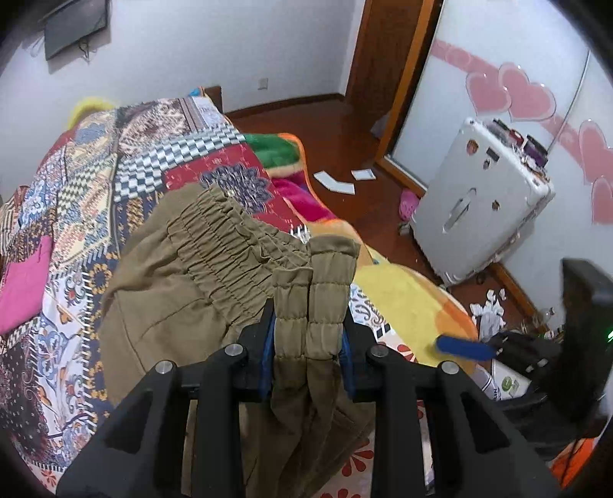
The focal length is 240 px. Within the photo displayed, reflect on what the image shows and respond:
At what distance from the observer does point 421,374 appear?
0.222ft

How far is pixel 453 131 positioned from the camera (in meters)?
0.85

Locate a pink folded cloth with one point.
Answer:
(23, 283)

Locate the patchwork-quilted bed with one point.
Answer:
(77, 199)

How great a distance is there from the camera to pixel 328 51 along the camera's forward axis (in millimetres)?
1495

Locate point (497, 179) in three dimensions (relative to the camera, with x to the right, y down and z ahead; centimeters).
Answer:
(56.3, -20.2, 51.2)

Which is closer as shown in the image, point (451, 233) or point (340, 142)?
point (451, 233)

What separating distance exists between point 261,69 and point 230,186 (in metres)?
1.59

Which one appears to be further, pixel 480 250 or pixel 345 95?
pixel 345 95

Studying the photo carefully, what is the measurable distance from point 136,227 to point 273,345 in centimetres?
27.3

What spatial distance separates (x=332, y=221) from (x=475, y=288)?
0.98m

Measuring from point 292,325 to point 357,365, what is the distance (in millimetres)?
29

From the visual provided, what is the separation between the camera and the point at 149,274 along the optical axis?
0.18m

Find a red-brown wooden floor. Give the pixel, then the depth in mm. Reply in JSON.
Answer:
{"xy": [337, 130], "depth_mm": 1562}

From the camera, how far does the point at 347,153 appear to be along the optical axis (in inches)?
54.33

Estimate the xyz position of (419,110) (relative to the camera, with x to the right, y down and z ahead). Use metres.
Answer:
(0.556, -0.678, 0.936)

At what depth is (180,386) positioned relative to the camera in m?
0.06

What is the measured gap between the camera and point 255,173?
0.35 m

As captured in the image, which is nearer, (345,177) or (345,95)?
(345,177)

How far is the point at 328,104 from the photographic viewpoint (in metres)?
1.87
